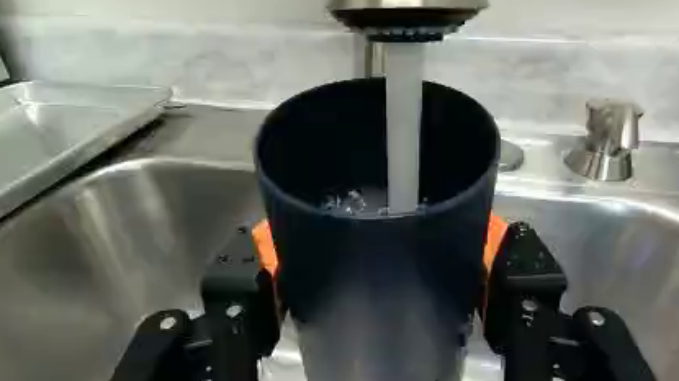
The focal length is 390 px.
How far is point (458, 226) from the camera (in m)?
0.093
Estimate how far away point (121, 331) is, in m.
0.387
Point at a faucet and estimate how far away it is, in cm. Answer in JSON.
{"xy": [601, 157], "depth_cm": 32.6}
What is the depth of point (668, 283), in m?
0.293
